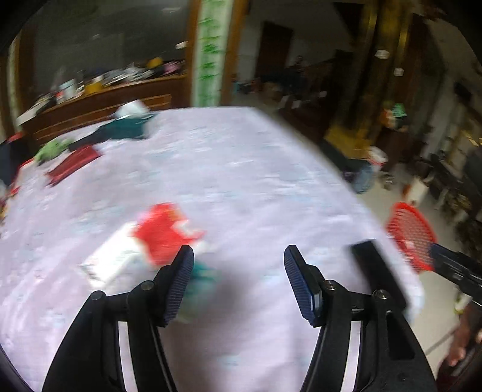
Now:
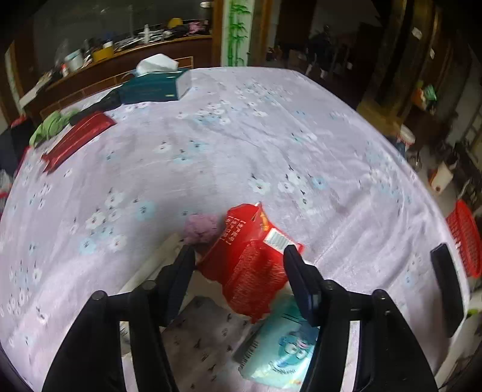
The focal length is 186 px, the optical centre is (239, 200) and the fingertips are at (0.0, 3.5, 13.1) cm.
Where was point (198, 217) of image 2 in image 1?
[145, 214]
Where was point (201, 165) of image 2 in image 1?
[155, 186]
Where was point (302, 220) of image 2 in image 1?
[212, 218]
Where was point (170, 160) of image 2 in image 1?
[136, 182]
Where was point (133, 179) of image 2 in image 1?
[112, 193]
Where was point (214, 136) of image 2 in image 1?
[167, 166]
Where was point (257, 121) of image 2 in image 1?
[200, 155]
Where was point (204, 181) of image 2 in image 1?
[155, 195]
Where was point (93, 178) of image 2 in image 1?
[86, 192]
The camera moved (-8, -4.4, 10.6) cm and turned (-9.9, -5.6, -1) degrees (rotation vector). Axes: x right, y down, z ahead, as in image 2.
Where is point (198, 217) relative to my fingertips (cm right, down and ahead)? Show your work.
Same point in image 1: (145, 214)
Lens distortion: small
Corrected for the turn = (145, 214) rotated by (9.9, 5.6, 1) degrees = (167, 180)
Disparity in y = 180 − 217 = -37 px
Pixels from centre = 180 − 200 = -20 px
Depth = (focal length × move down − pixels from centre × move ahead) ÷ disparity = (186 × (-4.4) − (-20) × 10.6) ÷ (-37) = (-818.4 − (-212)) ÷ (-37) = -606.4 ÷ (-37) = 16.4 cm
Right of the camera = (x − centre x) × depth ÷ focal length = (198 − 239) × 16.4 ÷ 186 = -3.6 cm
Down from the camera = (y − centre y) × depth ÷ focal length = (217 − 200) × 16.4 ÷ 186 = 1.5 cm
From the fingertips = (right, down, depth) − fingertips = (-3.6, 1.5, 16.4) − (0.0, 3.5, 13.1) = (-3.6, -2.0, 3.3) cm
Is that point where the fingertips would close? no
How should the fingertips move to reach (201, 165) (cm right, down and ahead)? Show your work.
Same point in image 1: (155, 186)
Lens distortion: too large to triangulate
Estimated depth ≈ 22.0 cm
Right of the camera ≈ -4.7 cm
Down from the camera ≈ -4.2 cm
From the fingertips = (right, down, depth) − fingertips = (-4.7, -4.2, 22.0) − (0.0, 3.5, 13.1) = (-4.7, -7.7, 8.9) cm
Is that point where the fingertips would close? no
